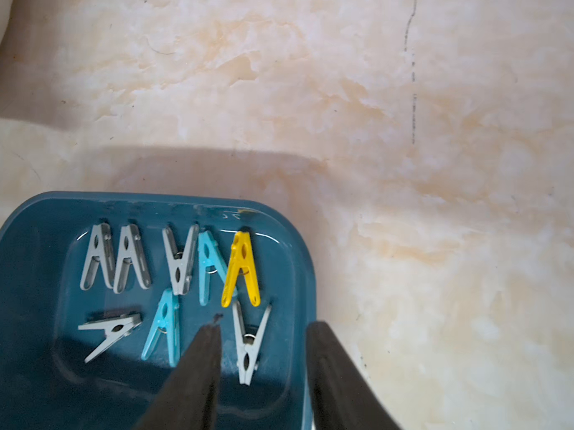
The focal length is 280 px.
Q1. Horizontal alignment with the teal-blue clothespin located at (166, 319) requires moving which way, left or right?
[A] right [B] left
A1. B

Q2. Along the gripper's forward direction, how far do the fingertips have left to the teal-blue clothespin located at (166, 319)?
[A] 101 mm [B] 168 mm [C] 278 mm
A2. A

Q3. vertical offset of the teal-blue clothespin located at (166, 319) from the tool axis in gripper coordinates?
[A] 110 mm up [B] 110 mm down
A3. B

